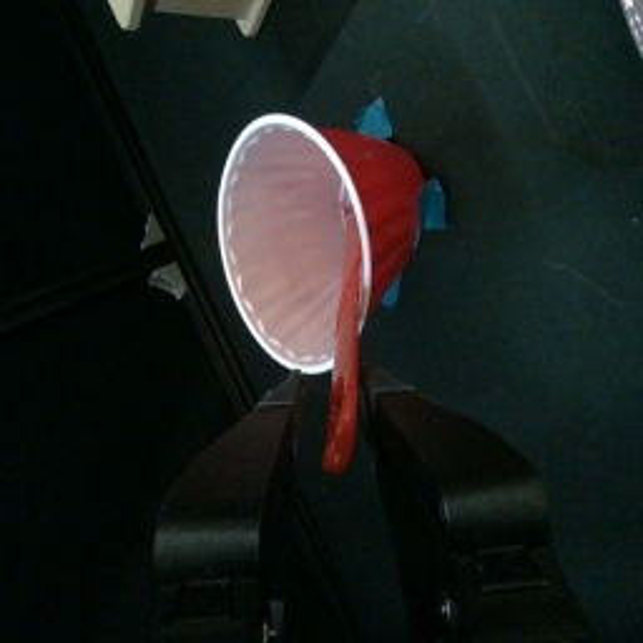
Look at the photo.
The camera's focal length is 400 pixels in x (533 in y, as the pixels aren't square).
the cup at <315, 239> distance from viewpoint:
10 in.
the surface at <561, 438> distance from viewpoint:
10 in.
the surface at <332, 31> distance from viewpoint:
10 in.
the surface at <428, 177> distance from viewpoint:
10 in.
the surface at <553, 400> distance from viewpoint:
9 in.
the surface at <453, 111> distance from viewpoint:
9 in.
